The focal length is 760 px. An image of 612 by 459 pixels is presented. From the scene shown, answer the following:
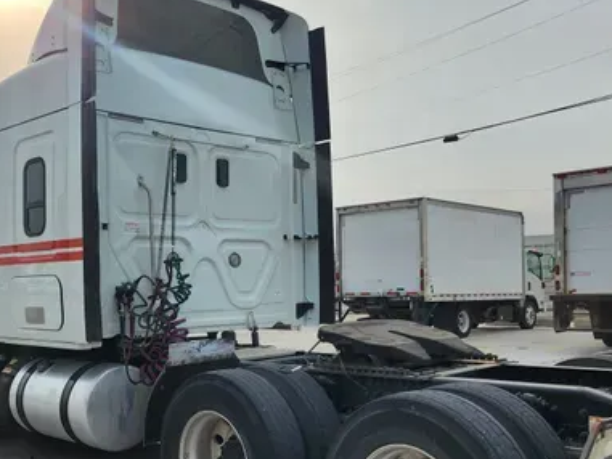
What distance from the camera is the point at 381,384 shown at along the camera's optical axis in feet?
14.7

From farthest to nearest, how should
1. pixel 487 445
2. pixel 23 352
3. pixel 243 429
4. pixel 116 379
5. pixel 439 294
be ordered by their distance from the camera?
pixel 439 294 → pixel 23 352 → pixel 116 379 → pixel 243 429 → pixel 487 445

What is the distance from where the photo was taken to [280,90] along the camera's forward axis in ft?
23.4

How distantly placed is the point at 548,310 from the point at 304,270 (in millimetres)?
24467

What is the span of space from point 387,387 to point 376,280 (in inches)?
650

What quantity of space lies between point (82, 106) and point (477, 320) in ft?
61.9

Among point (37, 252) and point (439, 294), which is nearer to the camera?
point (37, 252)

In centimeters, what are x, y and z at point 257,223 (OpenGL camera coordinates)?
(-43, 5, -682)

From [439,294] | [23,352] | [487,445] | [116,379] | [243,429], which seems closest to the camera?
[487,445]

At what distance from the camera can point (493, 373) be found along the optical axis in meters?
4.54

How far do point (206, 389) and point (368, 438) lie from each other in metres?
1.25

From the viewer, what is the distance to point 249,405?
4.05m

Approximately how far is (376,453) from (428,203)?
16996 millimetres

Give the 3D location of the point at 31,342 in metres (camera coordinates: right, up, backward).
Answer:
(-2.26, -0.93, -6.08)

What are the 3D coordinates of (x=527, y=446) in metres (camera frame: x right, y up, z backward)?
(0.90, -0.89, -3.10)

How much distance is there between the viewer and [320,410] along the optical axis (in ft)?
13.8

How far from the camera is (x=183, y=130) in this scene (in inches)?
248

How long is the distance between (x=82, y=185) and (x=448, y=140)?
16.4m

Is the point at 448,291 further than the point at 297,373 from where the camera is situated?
Yes

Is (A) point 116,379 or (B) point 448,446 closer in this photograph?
(B) point 448,446

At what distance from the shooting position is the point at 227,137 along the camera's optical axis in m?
6.60

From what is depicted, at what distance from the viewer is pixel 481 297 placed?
22088mm

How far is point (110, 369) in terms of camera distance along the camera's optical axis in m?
5.54
